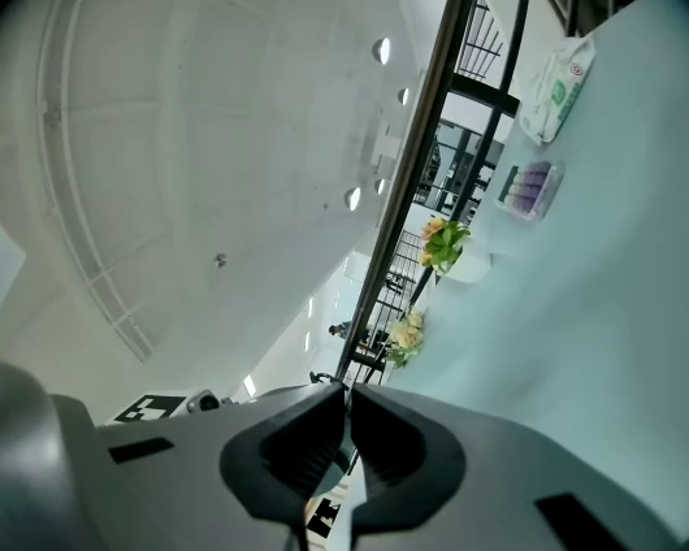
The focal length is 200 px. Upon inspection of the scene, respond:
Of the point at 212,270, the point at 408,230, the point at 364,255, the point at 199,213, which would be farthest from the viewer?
the point at 408,230

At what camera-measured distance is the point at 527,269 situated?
20.6 centimetres

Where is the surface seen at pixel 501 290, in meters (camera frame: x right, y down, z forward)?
(0.241, 0.020, 0.253)

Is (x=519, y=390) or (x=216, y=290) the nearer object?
(x=519, y=390)

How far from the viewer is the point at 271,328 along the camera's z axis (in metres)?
2.985

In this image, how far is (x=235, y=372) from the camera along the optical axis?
7.440ft

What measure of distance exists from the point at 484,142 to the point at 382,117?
5.631m

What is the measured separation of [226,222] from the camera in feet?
8.780

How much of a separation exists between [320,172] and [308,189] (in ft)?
1.701

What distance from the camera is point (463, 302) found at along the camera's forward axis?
0.375 metres

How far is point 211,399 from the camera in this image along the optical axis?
0.135 m

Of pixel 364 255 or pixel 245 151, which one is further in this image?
pixel 364 255

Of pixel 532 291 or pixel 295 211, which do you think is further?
pixel 295 211

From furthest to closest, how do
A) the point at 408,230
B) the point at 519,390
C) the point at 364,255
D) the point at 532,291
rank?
the point at 408,230, the point at 364,255, the point at 532,291, the point at 519,390

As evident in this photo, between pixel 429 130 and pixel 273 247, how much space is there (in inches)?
132.76

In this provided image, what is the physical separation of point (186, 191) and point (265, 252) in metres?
1.617

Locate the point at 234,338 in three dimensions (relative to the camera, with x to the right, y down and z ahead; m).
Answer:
(-1.616, 0.900, 2.594)

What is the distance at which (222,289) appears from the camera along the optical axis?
2.757 m

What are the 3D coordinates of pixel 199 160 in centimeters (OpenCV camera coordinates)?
(-183.5, -148.5, 201.9)

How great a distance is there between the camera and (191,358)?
82.69 inches

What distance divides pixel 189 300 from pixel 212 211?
1290 mm

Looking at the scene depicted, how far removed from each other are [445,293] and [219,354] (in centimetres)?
288.4

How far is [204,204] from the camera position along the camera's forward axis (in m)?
2.305
